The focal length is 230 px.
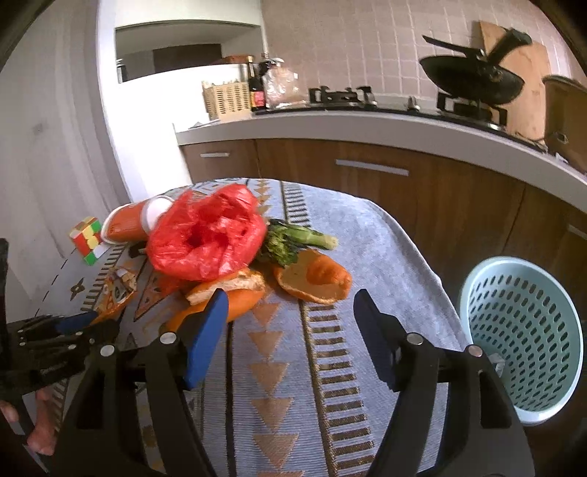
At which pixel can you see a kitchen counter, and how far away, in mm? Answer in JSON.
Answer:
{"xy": [367, 124], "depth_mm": 336}

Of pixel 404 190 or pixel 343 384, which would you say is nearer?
pixel 343 384

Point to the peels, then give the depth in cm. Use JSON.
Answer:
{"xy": [312, 275], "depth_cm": 16.5}

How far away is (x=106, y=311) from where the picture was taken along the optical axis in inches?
6.99

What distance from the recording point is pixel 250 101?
2.668 feet

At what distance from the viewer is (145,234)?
218 mm

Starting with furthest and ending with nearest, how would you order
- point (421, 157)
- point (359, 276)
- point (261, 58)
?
point (261, 58) > point (421, 157) > point (359, 276)

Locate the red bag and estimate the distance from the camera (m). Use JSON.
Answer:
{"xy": [208, 235], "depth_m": 0.149}

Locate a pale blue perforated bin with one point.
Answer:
(524, 330)

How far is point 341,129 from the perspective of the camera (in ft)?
1.210

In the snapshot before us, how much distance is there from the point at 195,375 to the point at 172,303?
0.158 meters

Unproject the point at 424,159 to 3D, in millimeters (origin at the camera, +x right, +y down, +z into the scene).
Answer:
(220, -133, 316)

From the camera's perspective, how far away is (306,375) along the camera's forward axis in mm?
134

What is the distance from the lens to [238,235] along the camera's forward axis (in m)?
0.157

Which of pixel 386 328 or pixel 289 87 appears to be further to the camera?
pixel 289 87

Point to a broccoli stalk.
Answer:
(293, 239)

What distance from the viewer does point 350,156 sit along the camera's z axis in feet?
1.315

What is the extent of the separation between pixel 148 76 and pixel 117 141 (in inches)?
9.91

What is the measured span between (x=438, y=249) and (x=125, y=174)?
0.901 meters

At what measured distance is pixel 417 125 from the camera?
284 millimetres

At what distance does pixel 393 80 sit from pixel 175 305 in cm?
98.5

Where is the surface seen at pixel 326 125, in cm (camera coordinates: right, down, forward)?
(6.2, -21.1, 38.1)
